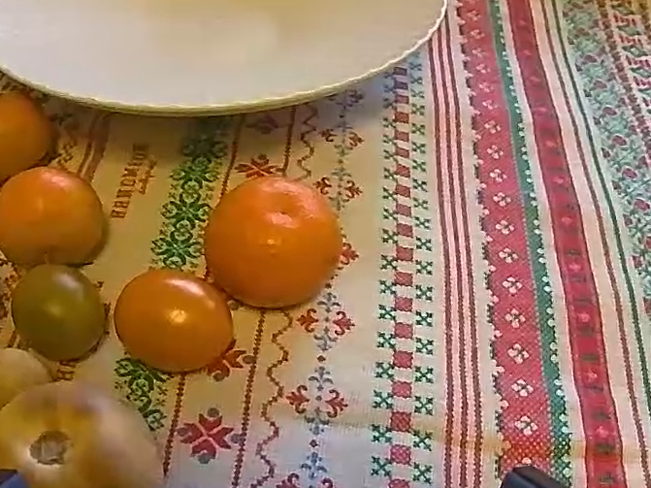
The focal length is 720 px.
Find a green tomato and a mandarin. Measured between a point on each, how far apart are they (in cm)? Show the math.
Green tomato: pixel (57, 309), depth ≈ 22.0 cm
Mandarin: pixel (273, 236), depth ≈ 22.2 cm
Difference in the image plane ≈ 7.1 cm
Depth difference = 22.2 − 22.0 = 0.2 cm
Straight-line distance = √(difference in the image plane² + depth difference²) = √(7.1² + 0.2²) = 7.1 cm
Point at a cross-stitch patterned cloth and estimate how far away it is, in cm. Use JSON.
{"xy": [650, 257], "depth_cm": 26.5}
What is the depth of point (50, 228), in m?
0.234
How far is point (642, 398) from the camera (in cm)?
22.8
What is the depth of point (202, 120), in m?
0.298
